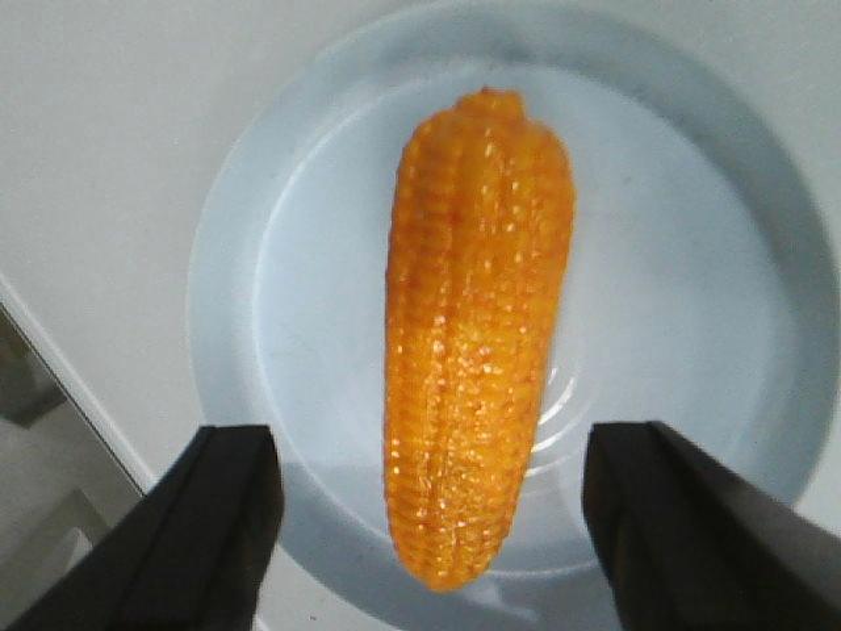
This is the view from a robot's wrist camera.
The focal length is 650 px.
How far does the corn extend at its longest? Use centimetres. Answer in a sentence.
Judging from the image, the corn is about 13.5 centimetres long.
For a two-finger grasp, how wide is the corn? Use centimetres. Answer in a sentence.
In reality, the corn is 4.1 centimetres wide.
